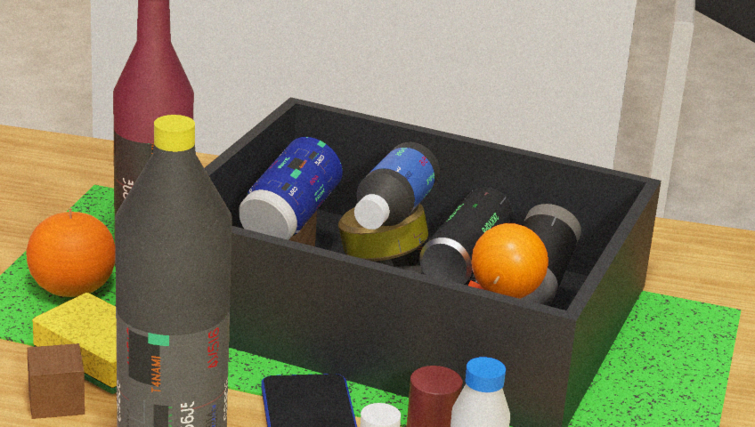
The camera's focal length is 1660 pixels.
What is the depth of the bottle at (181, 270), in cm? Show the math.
True span ≈ 8.6 cm
Edges: (116, 270), (230, 270)
Apparent span = 230 − 116 = 114 px
Depth = focal length × true span ÷ apparent span = 1660 × 8.6 ÷ 114 = 125.2 cm
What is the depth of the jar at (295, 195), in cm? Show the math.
True span ≈ 6.0 cm
Edges: (266, 171), (315, 211)
Apparent span = √((315 − 266)² + (211 − 171)²) = 63 px
Depth = focal length × true span ÷ apparent span = 1660 × 6.0 ÷ 63 = 158.1 cm
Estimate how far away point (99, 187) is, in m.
1.800
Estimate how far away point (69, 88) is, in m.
3.894
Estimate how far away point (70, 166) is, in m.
1.846
